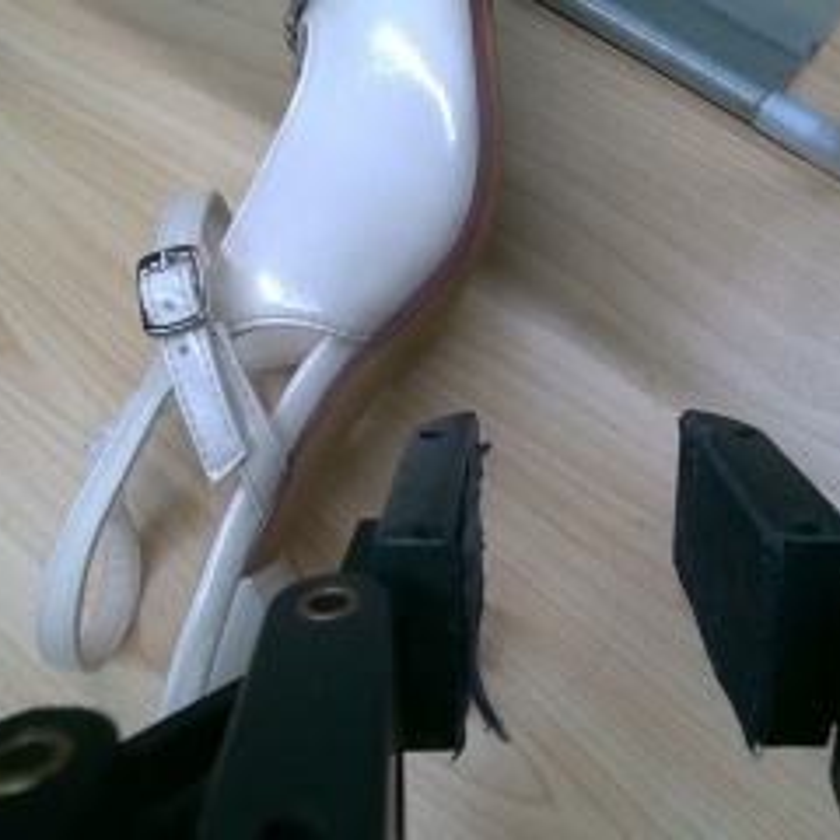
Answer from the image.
Can I get the width of the silver buckle? [centimeters]
The real width of the silver buckle is roughly 1.1 centimeters.
